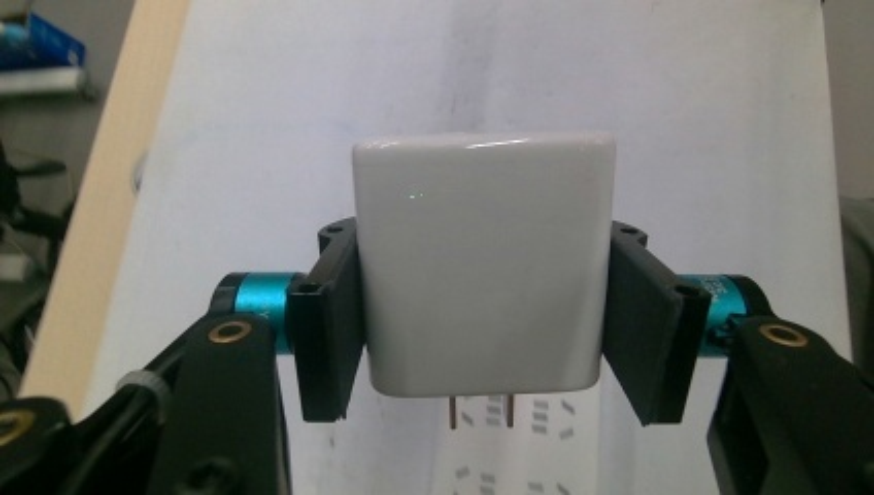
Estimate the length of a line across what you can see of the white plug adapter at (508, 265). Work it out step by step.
Actual size ≈ 4.5 cm
Endpoints: (361, 265), (607, 265)
Size in the image = 607 - 361 = 246 px
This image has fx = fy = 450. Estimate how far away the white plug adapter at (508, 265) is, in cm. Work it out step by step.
Depth = focal length × actual size / size in the image = 450 × 4.5 / 246 = 8.2 cm
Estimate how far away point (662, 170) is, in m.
0.287
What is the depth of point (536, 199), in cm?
7.9
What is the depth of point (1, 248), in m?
1.398
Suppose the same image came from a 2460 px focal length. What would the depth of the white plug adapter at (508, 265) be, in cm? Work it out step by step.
Depth = focal length × actual size / size in the image = 2460 × 4.5 / 246 = 45.0 cm
